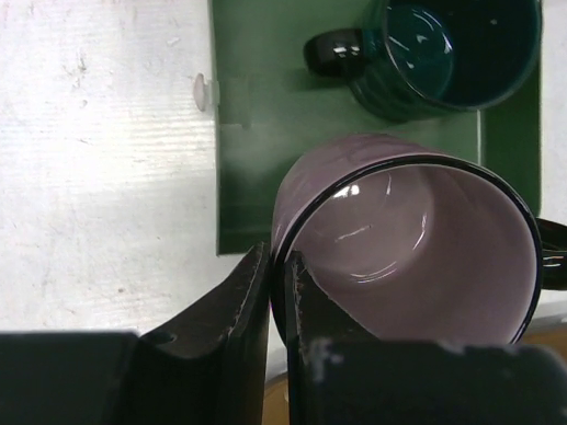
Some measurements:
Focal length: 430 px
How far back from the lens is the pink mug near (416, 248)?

0.193 m

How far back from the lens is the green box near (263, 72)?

0.286 m

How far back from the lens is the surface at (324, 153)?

0.181 m

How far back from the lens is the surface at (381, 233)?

0.194 m

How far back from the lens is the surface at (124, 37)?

0.273 m

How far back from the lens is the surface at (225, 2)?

0.278 m

